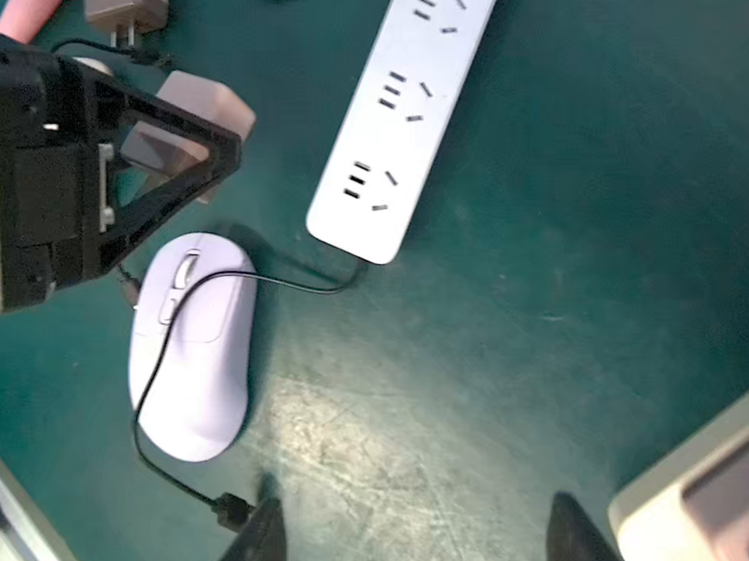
Getting the lilac mouse to the white power strip means moving it which way on screen, right or left?
Answer: Right
If the lilac mouse were slid to the white power strip, which way would it move in the image, down or up?
Answer: Up
